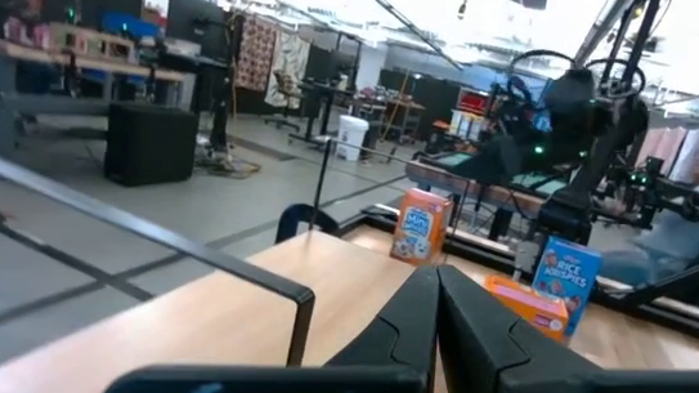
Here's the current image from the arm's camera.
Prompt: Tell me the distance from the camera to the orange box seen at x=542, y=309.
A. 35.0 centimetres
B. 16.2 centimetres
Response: A

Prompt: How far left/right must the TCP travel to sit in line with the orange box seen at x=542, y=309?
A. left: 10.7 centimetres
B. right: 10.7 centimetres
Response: B

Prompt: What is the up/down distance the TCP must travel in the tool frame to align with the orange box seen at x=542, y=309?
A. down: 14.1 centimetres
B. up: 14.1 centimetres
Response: A

